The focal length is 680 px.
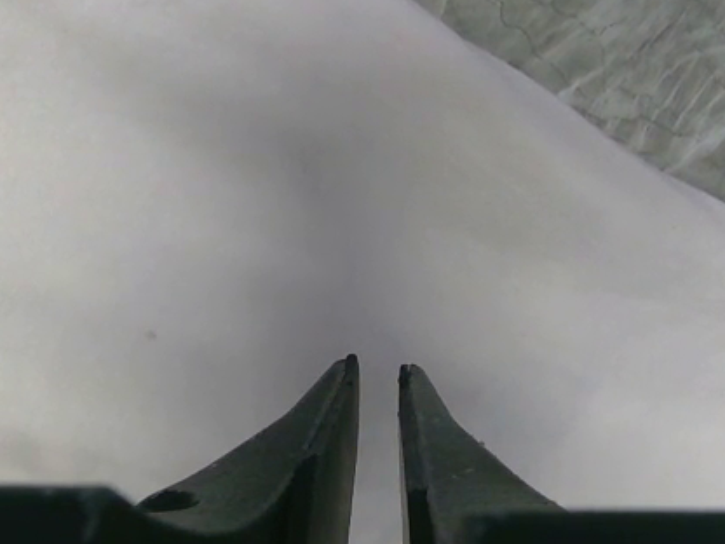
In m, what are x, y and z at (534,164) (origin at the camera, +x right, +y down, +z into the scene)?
(0.041, -0.026, 0.163)

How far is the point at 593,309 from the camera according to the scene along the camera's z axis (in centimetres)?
18.3

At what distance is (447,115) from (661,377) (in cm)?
10.7

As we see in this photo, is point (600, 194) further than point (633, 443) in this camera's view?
No

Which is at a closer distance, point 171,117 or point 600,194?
point 171,117

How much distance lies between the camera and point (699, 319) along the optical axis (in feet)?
0.633

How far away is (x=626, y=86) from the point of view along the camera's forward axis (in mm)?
163

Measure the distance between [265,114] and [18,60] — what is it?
4.6cm

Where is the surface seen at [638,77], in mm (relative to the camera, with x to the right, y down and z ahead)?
(67, -47, 163)

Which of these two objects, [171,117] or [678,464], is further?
[678,464]

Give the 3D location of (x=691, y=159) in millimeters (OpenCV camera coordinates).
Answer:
(87, -30, 175)

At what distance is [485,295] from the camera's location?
0.567 ft

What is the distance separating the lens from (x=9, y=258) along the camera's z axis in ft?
0.463

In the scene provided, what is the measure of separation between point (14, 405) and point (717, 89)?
184 millimetres

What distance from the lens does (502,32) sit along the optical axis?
15.1cm

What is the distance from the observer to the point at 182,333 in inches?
6.15

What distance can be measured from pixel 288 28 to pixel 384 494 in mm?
122

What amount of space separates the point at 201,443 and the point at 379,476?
0.161 ft

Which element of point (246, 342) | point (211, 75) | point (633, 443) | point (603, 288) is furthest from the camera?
point (633, 443)

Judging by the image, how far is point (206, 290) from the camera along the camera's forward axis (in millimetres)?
154

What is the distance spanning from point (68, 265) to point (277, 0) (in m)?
0.069

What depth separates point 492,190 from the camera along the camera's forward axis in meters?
0.162

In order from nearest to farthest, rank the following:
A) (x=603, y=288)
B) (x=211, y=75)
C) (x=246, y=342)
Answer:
1. (x=211, y=75)
2. (x=246, y=342)
3. (x=603, y=288)
